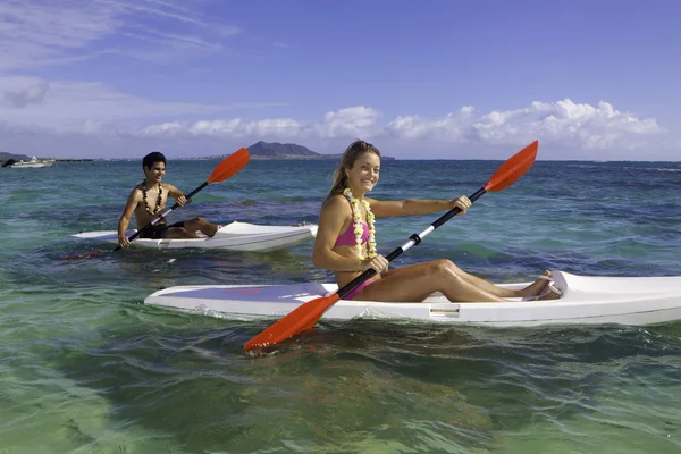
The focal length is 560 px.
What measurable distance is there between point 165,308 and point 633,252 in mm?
7619

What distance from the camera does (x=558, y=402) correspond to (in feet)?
11.4

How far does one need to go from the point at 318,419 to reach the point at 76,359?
6.78 ft

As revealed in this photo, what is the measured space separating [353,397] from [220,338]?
1.56 meters

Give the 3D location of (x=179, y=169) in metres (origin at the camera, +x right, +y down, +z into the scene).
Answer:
(-19.16, -6.84, 67.38)

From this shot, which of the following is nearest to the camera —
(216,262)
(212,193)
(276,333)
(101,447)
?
(101,447)

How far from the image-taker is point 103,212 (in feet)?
51.4

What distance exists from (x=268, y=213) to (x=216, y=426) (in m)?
12.9

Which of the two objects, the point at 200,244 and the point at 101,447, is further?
the point at 200,244

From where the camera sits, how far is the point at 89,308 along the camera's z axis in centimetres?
555

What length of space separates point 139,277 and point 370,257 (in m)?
3.83

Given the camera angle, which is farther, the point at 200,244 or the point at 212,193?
the point at 212,193

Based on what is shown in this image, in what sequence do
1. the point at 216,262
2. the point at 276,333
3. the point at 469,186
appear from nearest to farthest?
the point at 276,333 < the point at 216,262 < the point at 469,186

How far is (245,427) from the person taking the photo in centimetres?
312

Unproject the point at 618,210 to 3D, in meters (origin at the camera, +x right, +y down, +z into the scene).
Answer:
(7.75, -0.46, 15.77)

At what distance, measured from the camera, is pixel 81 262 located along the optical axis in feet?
26.2

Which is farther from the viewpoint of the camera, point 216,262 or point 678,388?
point 216,262

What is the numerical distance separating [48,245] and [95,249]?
1151mm

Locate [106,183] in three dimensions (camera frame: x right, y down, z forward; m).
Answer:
(-12.97, -2.42, 31.25)

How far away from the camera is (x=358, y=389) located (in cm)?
362

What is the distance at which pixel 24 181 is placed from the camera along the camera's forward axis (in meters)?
32.9

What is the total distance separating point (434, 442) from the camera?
2.97 m

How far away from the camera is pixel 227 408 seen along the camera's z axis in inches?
132
